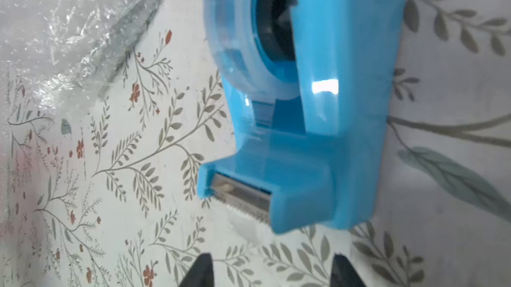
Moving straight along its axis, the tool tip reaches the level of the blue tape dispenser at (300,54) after 1.4 centimetres.
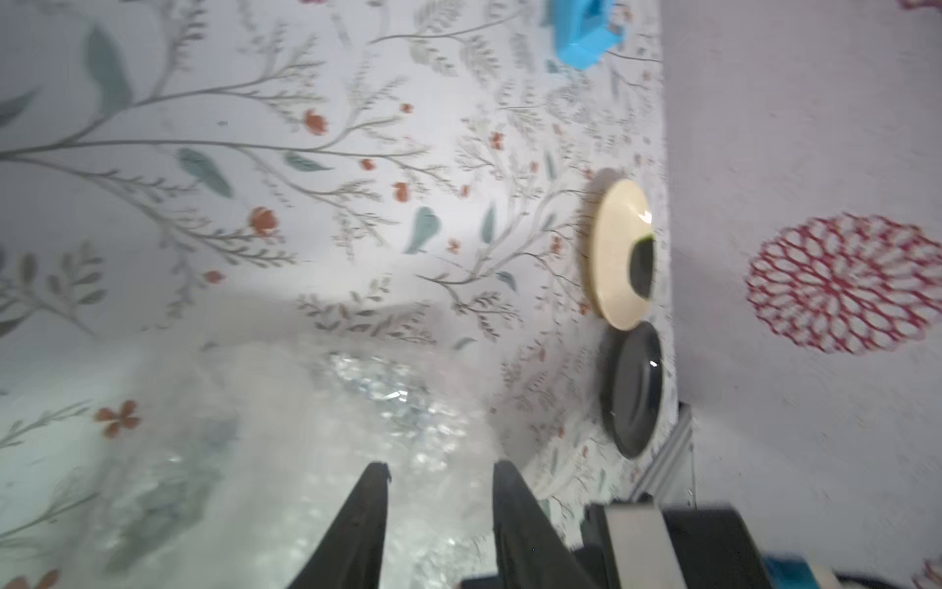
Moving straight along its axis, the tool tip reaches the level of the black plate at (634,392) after 25.7 centimetres.
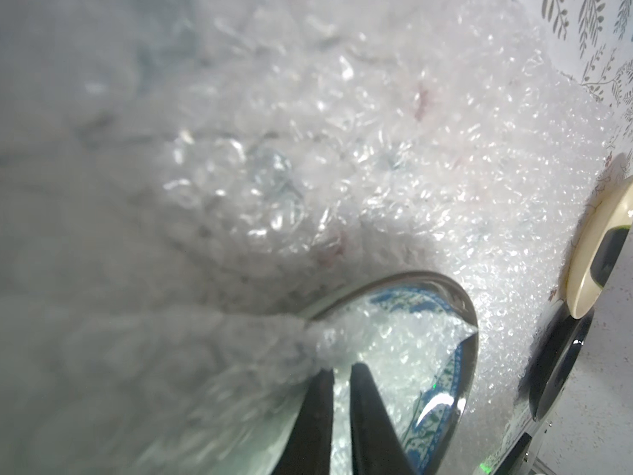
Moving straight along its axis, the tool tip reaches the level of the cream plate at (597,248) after 16.7 centimetres.
